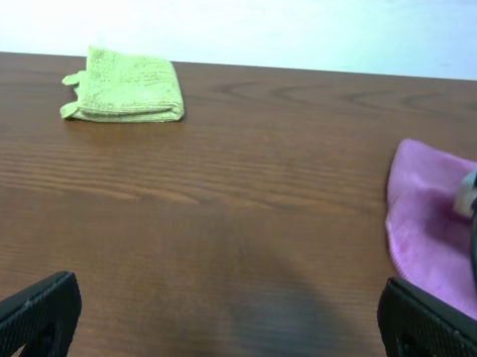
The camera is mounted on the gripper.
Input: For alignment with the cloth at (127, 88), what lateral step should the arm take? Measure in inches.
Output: For the cloth at (127, 88): 5.2 inches to the left.
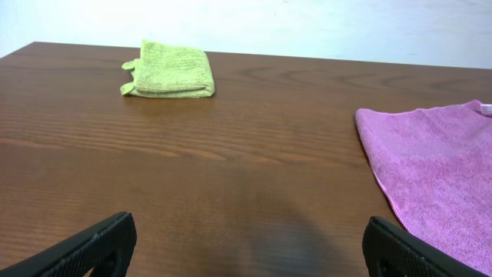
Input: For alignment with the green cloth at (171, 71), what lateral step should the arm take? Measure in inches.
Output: For the green cloth at (171, 71): 5.2 inches to the left.
